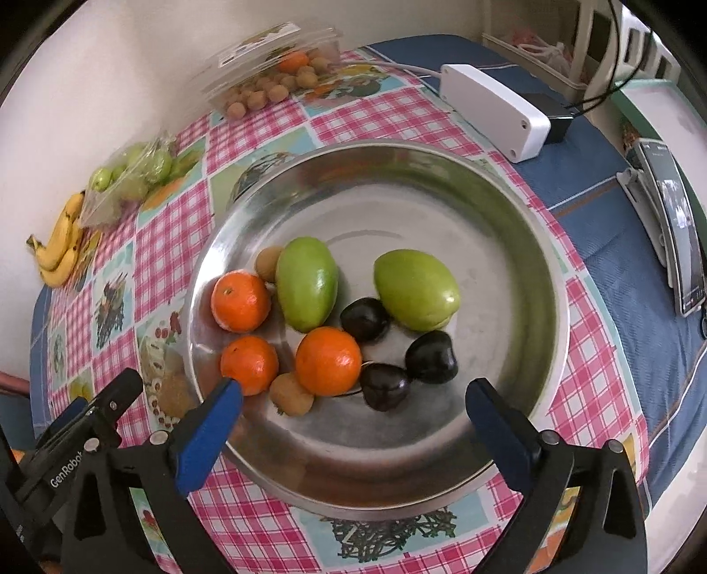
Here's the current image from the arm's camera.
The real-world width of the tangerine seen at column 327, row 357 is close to 3.4 cm.
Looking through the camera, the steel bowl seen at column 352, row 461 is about 13.8 cm away.
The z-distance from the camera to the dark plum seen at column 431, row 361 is 13.0 cm.
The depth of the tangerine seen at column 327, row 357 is 13.0 cm.
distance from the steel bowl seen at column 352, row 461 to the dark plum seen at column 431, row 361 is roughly 7.4 cm
